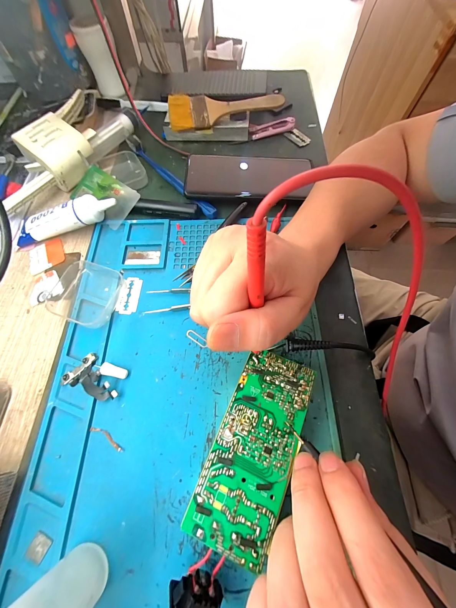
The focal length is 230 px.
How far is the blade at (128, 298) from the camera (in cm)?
24.6
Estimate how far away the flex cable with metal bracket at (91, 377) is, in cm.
20.9
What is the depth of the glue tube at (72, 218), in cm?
27.0
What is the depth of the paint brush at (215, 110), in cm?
32.9
